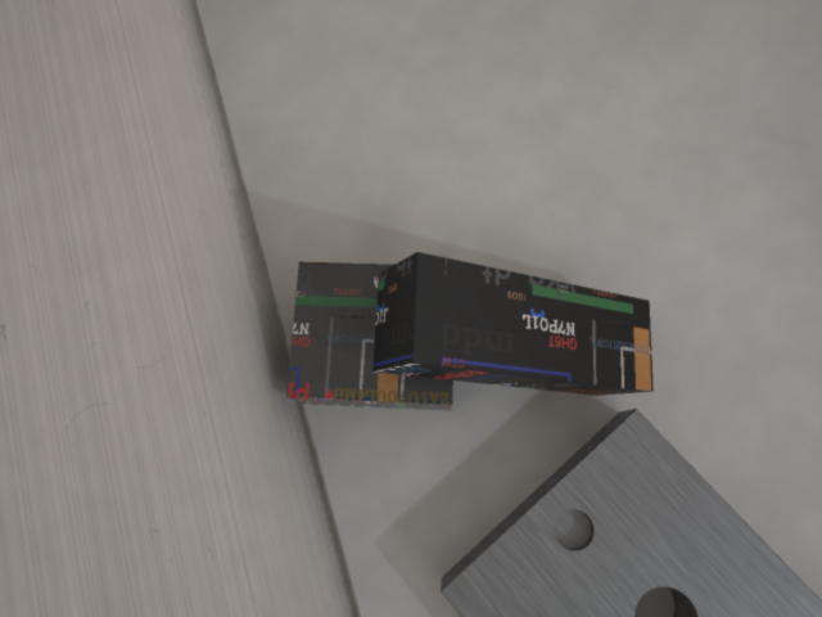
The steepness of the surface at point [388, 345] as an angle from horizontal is 59 deg.
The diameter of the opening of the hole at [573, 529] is 2 cm.
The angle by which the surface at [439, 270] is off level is 31 deg.
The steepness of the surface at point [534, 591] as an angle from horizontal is 0 deg.
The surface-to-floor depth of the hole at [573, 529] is 1 cm.
